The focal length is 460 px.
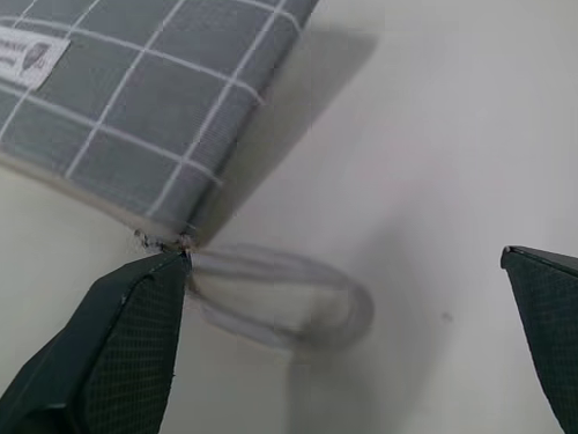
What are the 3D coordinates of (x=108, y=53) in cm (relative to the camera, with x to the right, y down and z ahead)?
(-7.1, -6.4, 18.4)

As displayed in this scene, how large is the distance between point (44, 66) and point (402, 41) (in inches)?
6.17

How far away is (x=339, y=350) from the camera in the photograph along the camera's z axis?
0.444ft

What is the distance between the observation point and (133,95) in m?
0.173

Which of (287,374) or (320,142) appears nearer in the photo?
(287,374)

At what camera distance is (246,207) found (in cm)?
16.9

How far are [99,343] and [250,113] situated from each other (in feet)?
0.409

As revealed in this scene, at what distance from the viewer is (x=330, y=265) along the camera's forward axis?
0.497 feet

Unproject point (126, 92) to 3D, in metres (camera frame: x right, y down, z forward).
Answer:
(-0.061, -0.047, 0.174)

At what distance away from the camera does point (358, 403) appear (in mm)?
127

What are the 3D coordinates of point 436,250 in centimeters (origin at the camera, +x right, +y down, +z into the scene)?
(4.9, 1.1, 15.1)

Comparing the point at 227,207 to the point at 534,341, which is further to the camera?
the point at 227,207

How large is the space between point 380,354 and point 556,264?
6.5 cm

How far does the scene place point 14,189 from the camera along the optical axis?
185mm

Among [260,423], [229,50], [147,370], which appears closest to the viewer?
[147,370]

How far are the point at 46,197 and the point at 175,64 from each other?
72 mm

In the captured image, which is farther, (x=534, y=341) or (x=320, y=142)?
(x=320, y=142)

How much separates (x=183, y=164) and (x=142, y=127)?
0.88 inches

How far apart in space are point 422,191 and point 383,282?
0.041 meters

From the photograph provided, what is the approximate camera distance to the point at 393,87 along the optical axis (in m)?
0.198

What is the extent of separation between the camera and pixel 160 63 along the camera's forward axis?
0.176 metres

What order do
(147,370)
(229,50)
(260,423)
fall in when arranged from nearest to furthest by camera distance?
(147,370) → (260,423) → (229,50)

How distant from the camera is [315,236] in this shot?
6.25 inches
